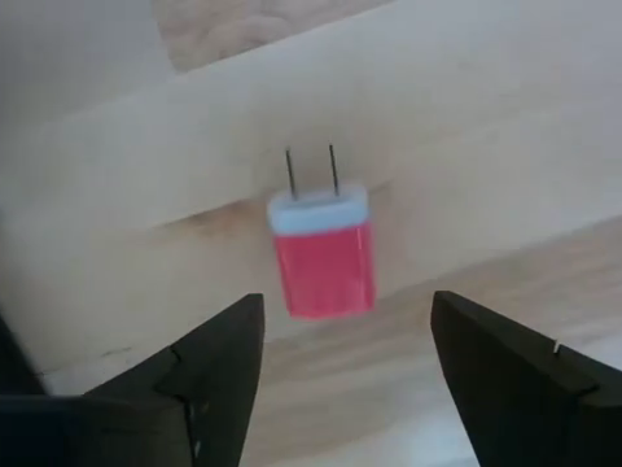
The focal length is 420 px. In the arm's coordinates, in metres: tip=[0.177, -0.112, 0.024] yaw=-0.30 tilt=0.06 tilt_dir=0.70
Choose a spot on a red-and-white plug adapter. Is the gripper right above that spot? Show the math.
Red-and-white plug adapter: at (323, 249)
Where the gripper would land: (347, 285)
Offset right in the image ≈ -0.007 m
Offset up in the image ≈ 0.012 m
Image right, in the arm's axes = (cos(yaw), sin(yaw)) = (cos(-0.30), sin(-0.30)) = (0.955, -0.296)
Image up, in the arm's axes = (-sin(yaw), cos(yaw)) = (0.296, 0.955)
Move = offset right * image right + offset up * image up = -0.007 * (0.955, -0.296) + 0.012 * (0.296, 0.955) = (-0.003, 0.014) m
Target = tip + move = (0.177, -0.112) + (-0.003, 0.014) = (0.174, -0.098) m
Length of the move = sqrt((-0.003)^2 + 0.014^2) = 0.014 m
Lined up (within 0.02 m)? 0.014 < 0.02, so yes
